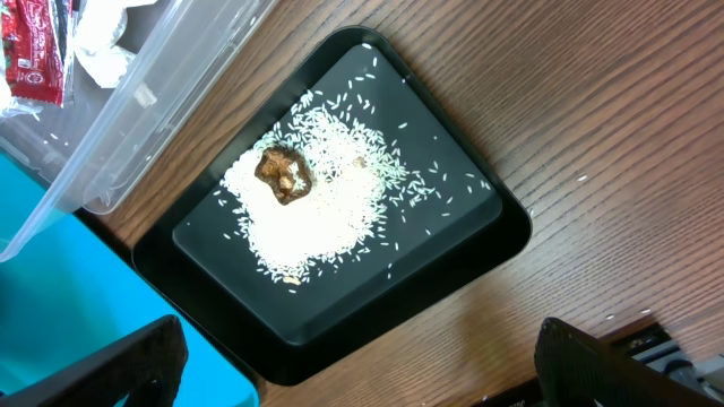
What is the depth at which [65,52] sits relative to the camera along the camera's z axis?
236mm

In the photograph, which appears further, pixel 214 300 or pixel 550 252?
pixel 214 300

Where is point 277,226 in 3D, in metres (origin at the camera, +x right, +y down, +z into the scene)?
(-0.069, 0.021, 0.311)

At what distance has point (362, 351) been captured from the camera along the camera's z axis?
1.182 feet

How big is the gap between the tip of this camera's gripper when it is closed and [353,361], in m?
0.300

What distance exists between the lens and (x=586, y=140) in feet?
0.828

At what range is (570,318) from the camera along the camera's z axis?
0.312 m

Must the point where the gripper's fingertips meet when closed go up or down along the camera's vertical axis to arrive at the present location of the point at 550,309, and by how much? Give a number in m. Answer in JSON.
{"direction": "down", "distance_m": 0.057}

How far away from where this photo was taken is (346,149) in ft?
0.903

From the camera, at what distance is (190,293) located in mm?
328

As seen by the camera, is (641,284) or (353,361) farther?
(353,361)

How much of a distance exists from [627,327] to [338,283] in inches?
9.75

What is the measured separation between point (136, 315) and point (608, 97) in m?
0.461

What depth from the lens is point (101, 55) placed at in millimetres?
243

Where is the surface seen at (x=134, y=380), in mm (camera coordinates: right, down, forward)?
(-46, 37, 75)

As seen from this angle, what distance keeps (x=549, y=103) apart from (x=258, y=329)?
31.6 centimetres

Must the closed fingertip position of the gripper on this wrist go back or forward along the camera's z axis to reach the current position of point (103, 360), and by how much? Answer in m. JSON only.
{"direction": "back", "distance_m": 0.027}

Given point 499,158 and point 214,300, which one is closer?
point 499,158

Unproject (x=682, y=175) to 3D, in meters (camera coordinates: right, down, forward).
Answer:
(0.225, -0.018, 0.252)

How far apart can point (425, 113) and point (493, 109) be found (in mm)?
46

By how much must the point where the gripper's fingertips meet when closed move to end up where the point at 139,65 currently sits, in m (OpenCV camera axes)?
(-0.102, -0.099, 0.075)

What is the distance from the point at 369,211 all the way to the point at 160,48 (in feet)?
0.587

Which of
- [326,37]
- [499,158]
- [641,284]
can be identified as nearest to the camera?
[326,37]

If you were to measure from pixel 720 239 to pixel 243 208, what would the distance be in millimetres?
364

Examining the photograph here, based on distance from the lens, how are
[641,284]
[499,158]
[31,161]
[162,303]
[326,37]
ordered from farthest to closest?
[162,303] → [31,161] → [641,284] → [499,158] → [326,37]

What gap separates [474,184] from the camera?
0.273 m

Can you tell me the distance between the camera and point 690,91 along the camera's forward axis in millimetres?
231
